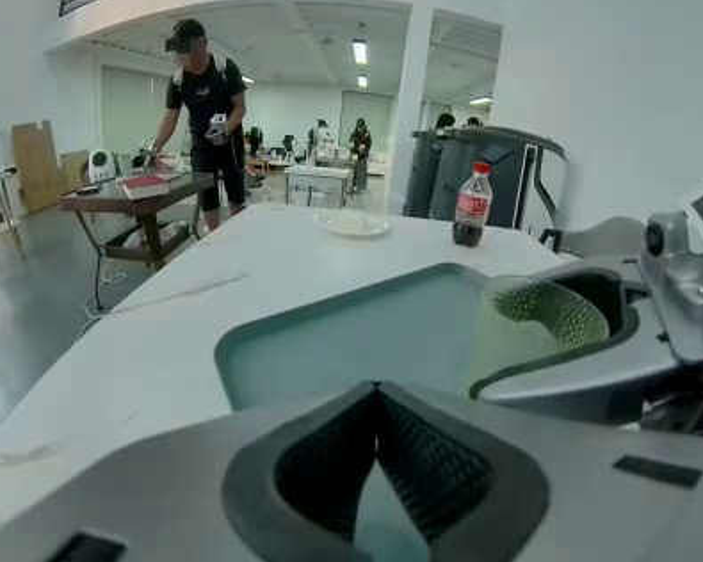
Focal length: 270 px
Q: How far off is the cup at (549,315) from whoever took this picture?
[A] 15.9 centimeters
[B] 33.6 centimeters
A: A
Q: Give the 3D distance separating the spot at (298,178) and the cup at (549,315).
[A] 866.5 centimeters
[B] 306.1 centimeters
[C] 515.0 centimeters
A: B
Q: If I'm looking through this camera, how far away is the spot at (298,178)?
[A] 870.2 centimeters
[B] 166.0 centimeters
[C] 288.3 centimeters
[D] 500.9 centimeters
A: C
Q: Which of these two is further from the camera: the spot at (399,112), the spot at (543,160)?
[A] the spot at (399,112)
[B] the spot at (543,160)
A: A
